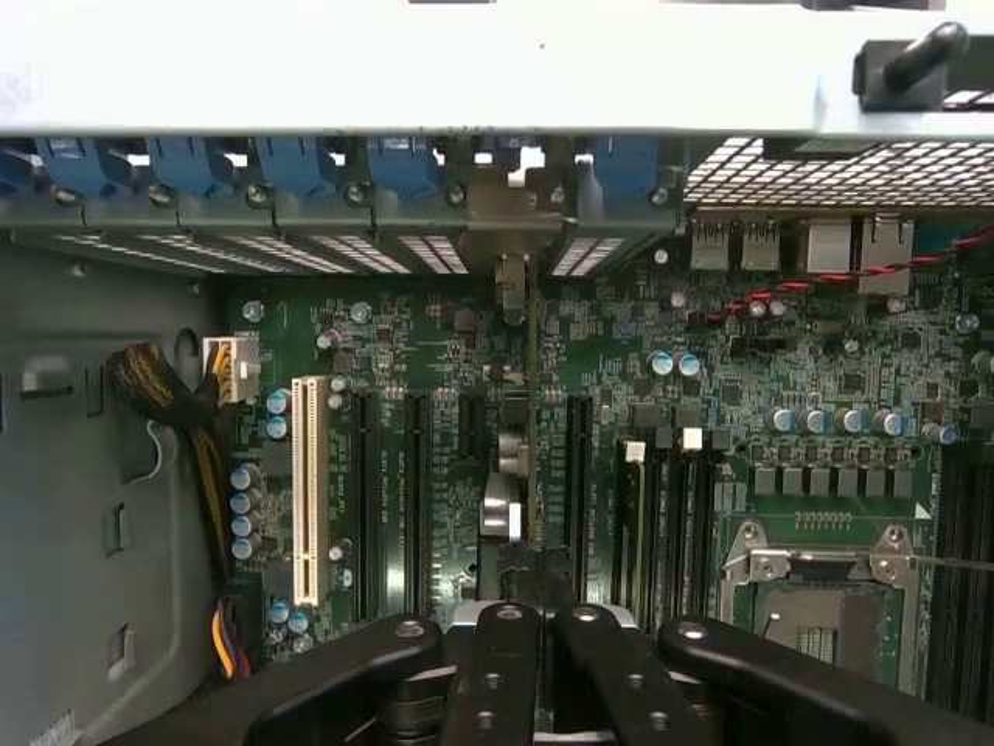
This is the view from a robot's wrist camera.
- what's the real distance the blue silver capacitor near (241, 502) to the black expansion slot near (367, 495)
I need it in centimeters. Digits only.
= 4.8
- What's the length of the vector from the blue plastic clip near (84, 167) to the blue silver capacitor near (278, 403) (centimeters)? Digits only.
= 12.6
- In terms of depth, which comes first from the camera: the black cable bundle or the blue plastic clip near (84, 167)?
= blue plastic clip
